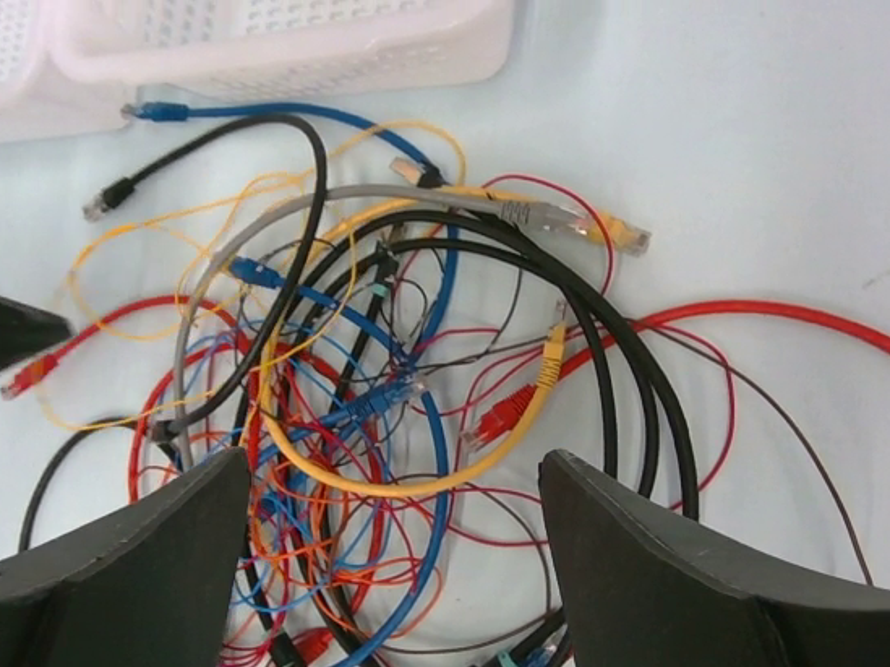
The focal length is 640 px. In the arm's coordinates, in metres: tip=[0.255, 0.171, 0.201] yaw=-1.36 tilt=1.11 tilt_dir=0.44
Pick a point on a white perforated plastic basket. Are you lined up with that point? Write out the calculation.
White perforated plastic basket: pixel (226, 47)
Going straight down, the gripper lands at: (556, 481)
Gap right in the image ≈ -0.114 m
Gap up in the image ≈ 0.195 m
Image right, in the arm's axes = (cos(yaw), sin(yaw)) = (cos(-1.36), sin(-1.36)) = (0.209, -0.978)
Image up, in the arm's axes = (-sin(yaw), cos(yaw)) = (0.978, 0.209)
Move = gap right × image right + gap up × image up = -0.114 × (0.209, -0.978) + 0.195 × (0.978, 0.209) = (0.167, 0.152) m
Goal = tip + move = (0.255, 0.171) + (0.167, 0.152) = (0.422, 0.323) m
Distance to move = √(0.167² + 0.152²) = 0.226 m
Lined up (within 0.02 m)? 0.226 ≥ 0.02, so no
